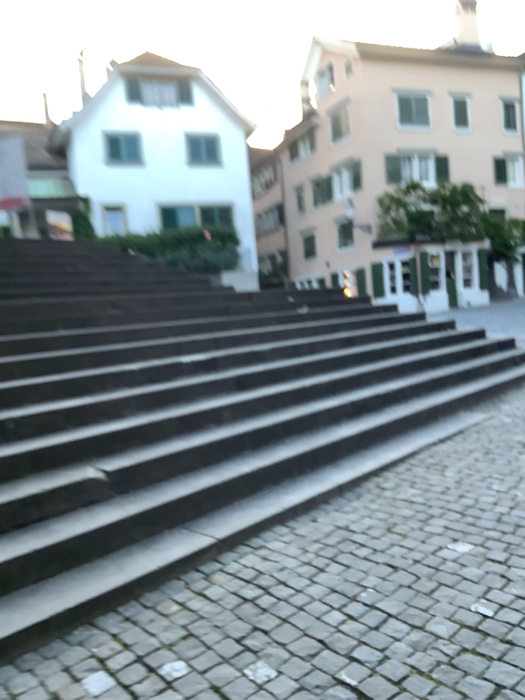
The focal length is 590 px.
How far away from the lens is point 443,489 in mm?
3570

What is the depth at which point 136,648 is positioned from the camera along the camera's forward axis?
2.20 metres

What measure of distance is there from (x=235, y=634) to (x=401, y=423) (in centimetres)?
300

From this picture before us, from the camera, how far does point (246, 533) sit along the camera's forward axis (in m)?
3.08

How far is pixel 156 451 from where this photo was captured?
3.61 m

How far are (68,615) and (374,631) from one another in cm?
120

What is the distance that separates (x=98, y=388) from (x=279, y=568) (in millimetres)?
2101

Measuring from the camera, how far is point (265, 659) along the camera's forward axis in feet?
6.87

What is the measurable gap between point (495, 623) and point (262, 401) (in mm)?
2726

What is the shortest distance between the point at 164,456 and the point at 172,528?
63cm

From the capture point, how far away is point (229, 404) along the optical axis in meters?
4.51

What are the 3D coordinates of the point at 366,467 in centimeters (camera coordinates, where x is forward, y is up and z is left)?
(397, -84, -71)

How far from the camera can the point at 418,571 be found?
2.60 metres

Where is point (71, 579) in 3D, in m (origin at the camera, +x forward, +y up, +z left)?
(2.56, -1.03, 0.83)

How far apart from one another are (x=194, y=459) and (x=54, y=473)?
0.87 meters

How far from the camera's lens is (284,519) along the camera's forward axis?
3.27 m

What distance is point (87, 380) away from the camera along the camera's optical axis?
4312 millimetres

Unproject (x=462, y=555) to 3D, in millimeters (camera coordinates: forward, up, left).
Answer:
(2727, -983, -928)
